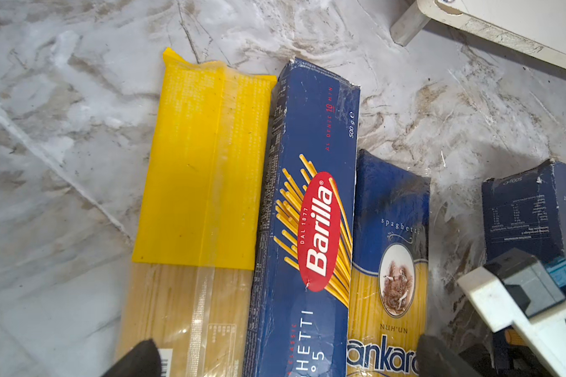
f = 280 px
**I need the approach-axis distance from the fingertips to the spaghetti box seen at 293,374. Reply in plain English.**
The fingertips would come level with the spaghetti box seen at 293,374 after a forward move of 5.1cm.

**For the fingers to point straight at the spaghetti box seen at 293,374, how much horizontal and vertical travel is needed? Reply in plain English.**
Aiming the tool tip at the spaghetti box seen at 293,374 without moving forward requires 0.2cm to the right and 9.2cm down.

